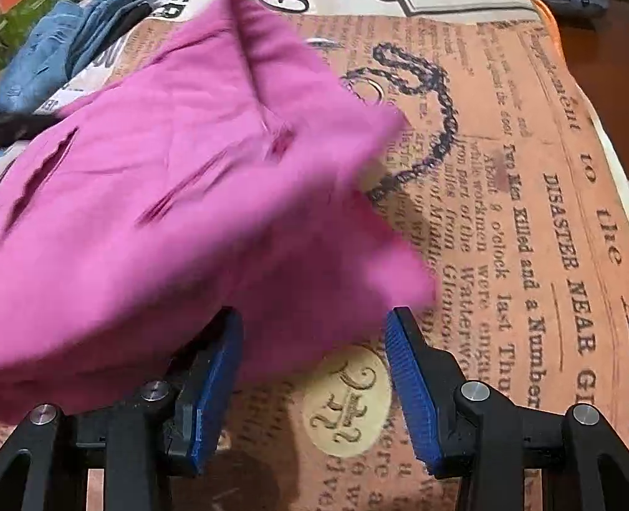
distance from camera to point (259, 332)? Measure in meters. 0.136 m
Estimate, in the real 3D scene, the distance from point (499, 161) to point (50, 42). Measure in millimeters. 580 mm
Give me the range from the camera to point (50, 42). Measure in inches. 15.5 in
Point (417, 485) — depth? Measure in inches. 4.5 in
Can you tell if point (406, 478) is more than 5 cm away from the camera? yes
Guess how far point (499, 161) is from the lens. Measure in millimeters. 201 mm
